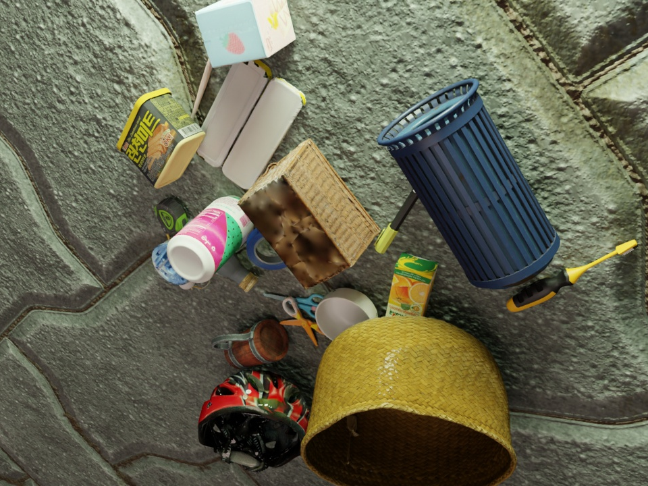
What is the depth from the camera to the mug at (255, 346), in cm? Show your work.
Edge pixels: (225, 357), (287, 333)
Physical span across the line of sight ~ 12.8 cm
Span in pixels = sqrt((287 - 225)**2 + (357 - 333)**2) = 66 px
Focal length ~ 620 px
Distance = focal length * physical span / span in pixels = 620 * 12.8 / 66 = 120.2 cm
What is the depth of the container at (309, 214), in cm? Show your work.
Edge pixels: (270, 163), (349, 267)
Physical span across the line of sight ~ 20.1 cm
Span in pixels = sqrt((349 - 270)**2 + (267 - 163)**2) = 131 px
Distance = focal length * physical span / span in pixels = 620 * 20.1 / 131 = 95.1 cm
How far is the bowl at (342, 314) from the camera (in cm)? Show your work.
Edge pixels: (317, 326), (369, 298)
Physical span across the line of sight ~ 10.0 cm
Span in pixels = sqrt((369 - 317)**2 + (326 - 298)**2) = 59 px
Distance = focal length * physical span / span in pixels = 620 * 10.0 / 59 = 105.1 cm
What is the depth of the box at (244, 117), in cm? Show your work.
Edge pixels: (270, 69), (209, 165)
Physical span across the line of sight ~ 17.9 cm
Span in pixels = sqrt((270 - 209)**2 + (165 - 69)**2) = 114 px
Distance = focal length * physical span / span in pixels = 620 * 17.9 / 114 = 97.4 cm
